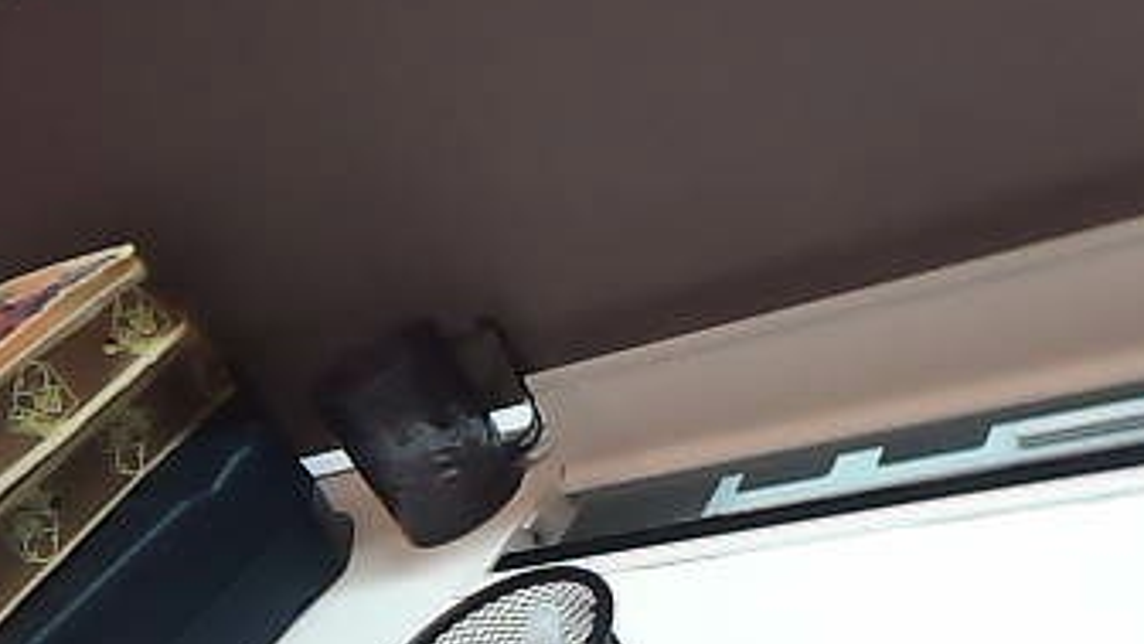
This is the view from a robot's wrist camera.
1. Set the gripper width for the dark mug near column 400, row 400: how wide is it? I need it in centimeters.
That'd be about 9.7 cm.
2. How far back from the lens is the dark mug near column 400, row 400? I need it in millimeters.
Close to 797 mm.
